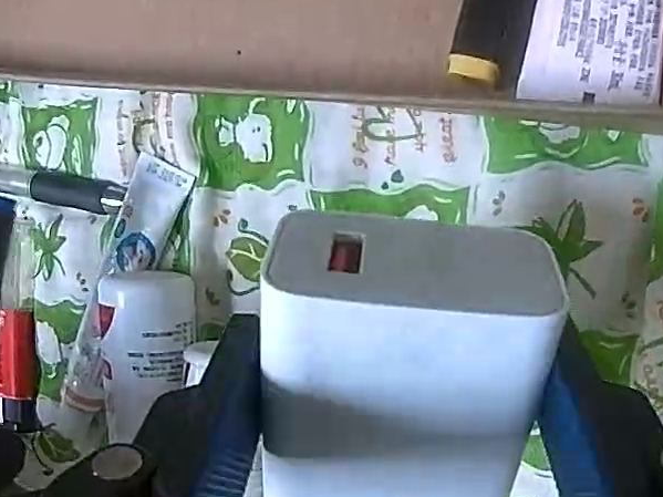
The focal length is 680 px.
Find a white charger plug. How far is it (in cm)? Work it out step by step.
Pixel: (404, 337)
Edge pixels: (262, 368), (542, 391)
Size in pixels = √((542 - 262)² + (391 - 368)²) = 281 px
Actual size ≈ 4.4 cm
Distance from the camera = focal length × actual size / size in pixels = 680 × 4.4 / 281 = 10.6 cm
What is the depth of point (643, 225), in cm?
16.6
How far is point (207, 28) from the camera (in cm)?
21.3
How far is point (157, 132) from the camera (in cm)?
22.0
